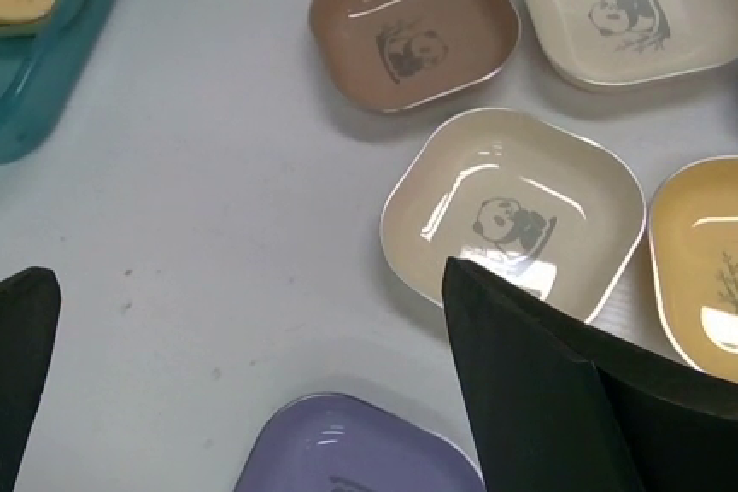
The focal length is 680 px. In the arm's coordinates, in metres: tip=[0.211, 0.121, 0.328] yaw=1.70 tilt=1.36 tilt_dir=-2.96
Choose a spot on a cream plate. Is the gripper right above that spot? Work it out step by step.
Cream plate: pixel (503, 192)
Spot straight below the gripper: (394, 447)
Error right in the picture ~ 0.090 m
Error up in the picture ~ 0.162 m
Picture right, in the arm's axes = (cos(yaw), sin(yaw)) = (cos(1.70), sin(1.70)) = (-0.129, 0.992)
Picture up, in the arm's axes = (-sin(yaw), cos(yaw)) = (-0.992, -0.129)
Move = error right * picture right + error up * picture up = 0.090 * (-0.129, 0.992) + 0.162 * (-0.992, -0.129) = (-0.172, 0.068) m
Target = tip + move = (0.211, 0.121) + (-0.172, 0.068) = (0.039, 0.189) m
Length of the move = sqrt((-0.172)**2 + 0.068**2) = 0.185 m
Lined up (within 0.02 m)? 0.185 >= 0.02, so no
